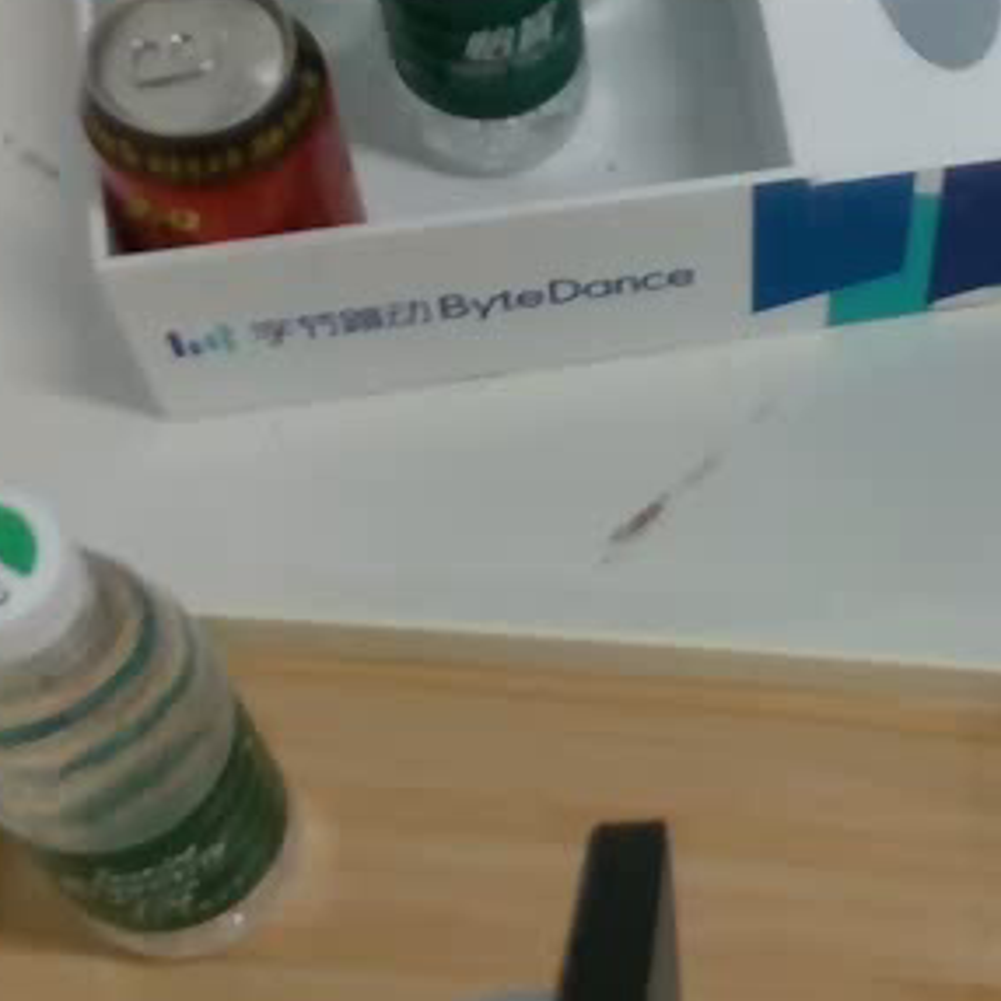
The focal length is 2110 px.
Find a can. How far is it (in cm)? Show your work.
Position in the image: (208, 103)
Endpoints: (91, 140), (325, 80)
Size in the image = √((325 - 91)² + (140 - 80)²) = 242 px
Physical size ≈ 6.1 cm
Distance = focal length × physical size / size in the image = 2110 × 6.1 / 242 = 53.2 cm
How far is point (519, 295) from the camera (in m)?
0.610
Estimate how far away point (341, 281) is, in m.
0.587
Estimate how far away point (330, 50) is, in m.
0.688
